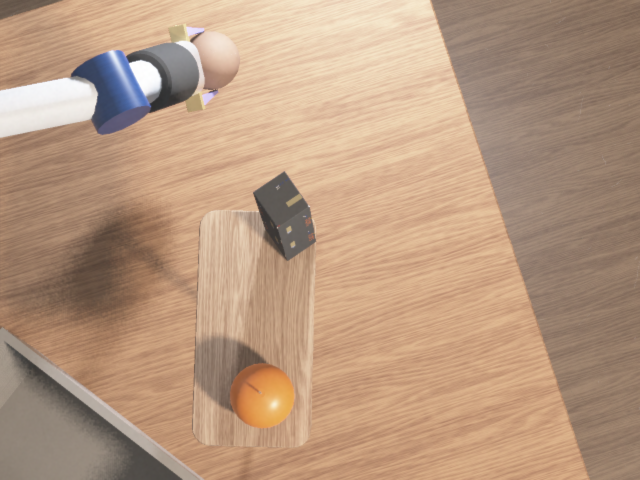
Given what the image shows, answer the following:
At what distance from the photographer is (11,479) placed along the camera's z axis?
2.321 meters

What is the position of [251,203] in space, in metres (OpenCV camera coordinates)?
(-0.084, -0.045, 2.372)

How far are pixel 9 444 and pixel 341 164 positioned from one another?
525 millimetres

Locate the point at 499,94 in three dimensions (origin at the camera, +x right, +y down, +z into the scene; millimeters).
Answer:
(290, -235, 3138)

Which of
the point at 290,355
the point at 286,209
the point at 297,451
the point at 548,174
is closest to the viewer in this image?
the point at 286,209

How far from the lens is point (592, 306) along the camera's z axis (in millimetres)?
3076

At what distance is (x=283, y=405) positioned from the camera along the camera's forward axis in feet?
6.599

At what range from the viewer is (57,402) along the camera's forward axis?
7.659 feet

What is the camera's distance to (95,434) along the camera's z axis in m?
2.327

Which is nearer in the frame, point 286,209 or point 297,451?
point 286,209

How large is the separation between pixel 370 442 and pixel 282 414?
0.324m

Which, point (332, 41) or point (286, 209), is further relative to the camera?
point (332, 41)

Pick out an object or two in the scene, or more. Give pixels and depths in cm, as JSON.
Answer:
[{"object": "box", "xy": [285, 215], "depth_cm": 188.9}]

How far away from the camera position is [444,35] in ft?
10.358

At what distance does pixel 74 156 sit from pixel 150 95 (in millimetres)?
370

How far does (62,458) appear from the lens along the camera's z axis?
232.3 centimetres

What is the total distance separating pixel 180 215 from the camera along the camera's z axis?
2372 millimetres

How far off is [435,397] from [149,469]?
1.157 ft
